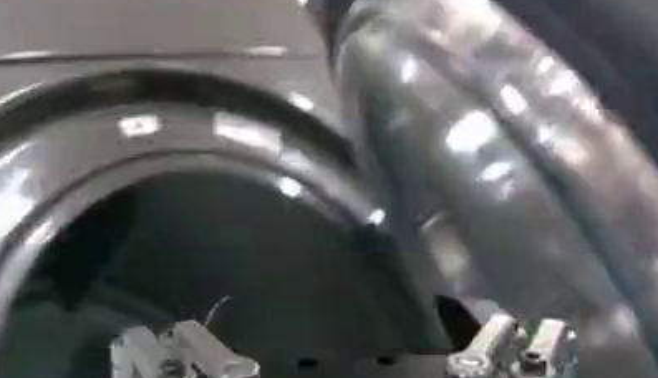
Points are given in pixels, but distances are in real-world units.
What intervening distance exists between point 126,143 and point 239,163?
0.349 feet

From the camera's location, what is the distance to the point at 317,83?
0.685 metres

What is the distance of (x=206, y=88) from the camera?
52.0 centimetres

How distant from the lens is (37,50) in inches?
17.70

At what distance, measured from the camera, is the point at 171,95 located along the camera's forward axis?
499mm

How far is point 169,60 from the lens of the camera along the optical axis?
540 mm

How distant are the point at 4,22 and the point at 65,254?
0.215m

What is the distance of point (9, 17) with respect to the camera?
0.450 m

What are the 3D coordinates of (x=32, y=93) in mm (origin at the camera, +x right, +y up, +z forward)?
(-236, 76, 427)

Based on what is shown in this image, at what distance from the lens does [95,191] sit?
40.9cm

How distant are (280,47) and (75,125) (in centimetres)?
31.2

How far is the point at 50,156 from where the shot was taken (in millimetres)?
403

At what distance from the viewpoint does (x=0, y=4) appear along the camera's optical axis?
452 mm

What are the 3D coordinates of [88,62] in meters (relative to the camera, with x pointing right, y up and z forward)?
(-0.213, 0.112, 0.476)

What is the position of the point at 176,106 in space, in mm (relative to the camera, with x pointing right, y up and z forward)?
(-141, 76, 501)
